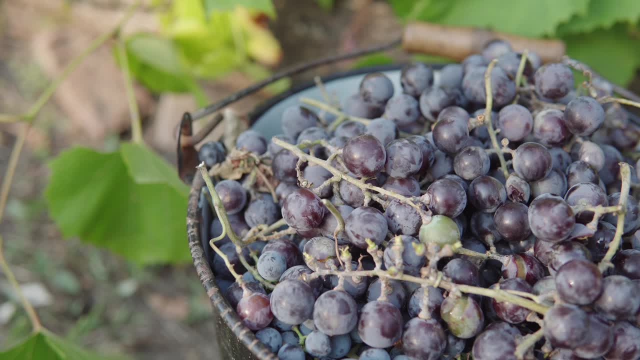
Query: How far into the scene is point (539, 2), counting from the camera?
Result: I'd say 41.0 cm.
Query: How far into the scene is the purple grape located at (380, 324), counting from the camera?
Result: I'd say 24.5 cm.
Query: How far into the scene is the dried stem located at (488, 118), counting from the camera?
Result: I'd say 29.0 cm.
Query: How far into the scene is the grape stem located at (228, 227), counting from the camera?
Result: I'd say 26.6 cm.
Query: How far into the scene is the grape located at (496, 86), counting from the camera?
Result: I'd say 30.5 cm.
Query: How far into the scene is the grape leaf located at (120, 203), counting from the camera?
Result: I'd say 42.3 cm.
